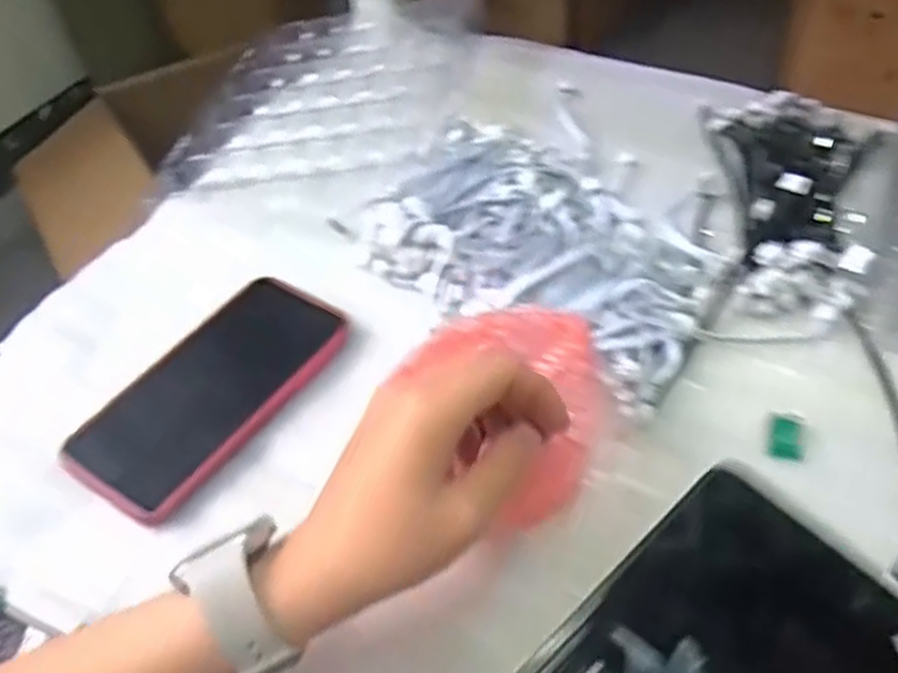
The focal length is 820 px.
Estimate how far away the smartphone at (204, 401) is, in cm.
47.0
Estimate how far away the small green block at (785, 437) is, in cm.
43.7
